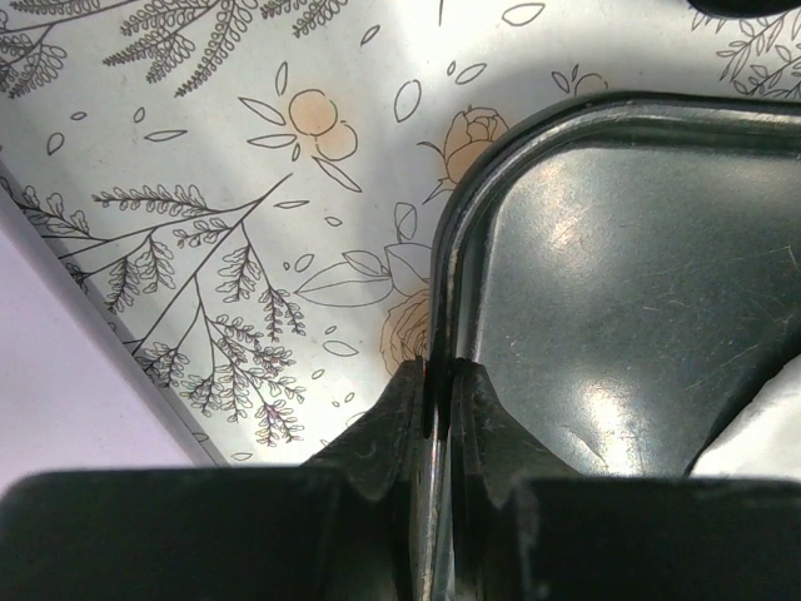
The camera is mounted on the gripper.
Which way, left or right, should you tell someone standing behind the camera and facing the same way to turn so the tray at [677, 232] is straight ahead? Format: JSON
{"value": "right"}

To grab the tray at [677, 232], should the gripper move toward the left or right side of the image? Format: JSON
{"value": "right"}

